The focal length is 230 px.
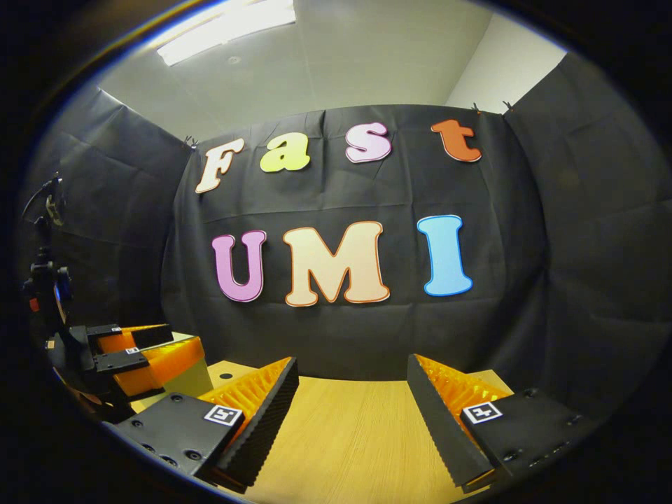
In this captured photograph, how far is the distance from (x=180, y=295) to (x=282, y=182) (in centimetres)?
79.9

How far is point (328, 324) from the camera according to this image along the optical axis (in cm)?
76.6

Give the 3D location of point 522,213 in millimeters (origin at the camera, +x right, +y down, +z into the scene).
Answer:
(741, -183, 655)

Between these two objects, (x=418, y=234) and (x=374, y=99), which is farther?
(x=374, y=99)

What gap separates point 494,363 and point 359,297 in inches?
25.21

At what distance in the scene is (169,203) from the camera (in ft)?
3.133

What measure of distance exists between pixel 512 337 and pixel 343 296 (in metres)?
0.706

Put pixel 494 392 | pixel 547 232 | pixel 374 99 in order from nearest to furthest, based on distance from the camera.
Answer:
pixel 494 392 < pixel 547 232 < pixel 374 99

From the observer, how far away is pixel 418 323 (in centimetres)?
70.2

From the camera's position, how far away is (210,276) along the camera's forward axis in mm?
895

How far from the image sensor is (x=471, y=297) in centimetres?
66.7

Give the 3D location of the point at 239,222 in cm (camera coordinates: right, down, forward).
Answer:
(-41.8, -14.6, 90.0)

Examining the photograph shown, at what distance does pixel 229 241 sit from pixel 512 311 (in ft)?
3.923

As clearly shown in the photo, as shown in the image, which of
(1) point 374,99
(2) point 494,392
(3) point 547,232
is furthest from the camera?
(1) point 374,99

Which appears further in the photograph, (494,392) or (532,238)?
(532,238)

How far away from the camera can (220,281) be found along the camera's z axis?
0.881 metres

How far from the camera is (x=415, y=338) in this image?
0.696 m

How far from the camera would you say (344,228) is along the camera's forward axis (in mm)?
812

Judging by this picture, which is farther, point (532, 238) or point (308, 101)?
point (308, 101)

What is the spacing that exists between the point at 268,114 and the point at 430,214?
2.611m

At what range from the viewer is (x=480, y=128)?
78.0 centimetres

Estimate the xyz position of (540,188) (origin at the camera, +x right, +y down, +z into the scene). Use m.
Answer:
(0.880, -0.330, 0.633)

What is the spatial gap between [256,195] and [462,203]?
84.7cm
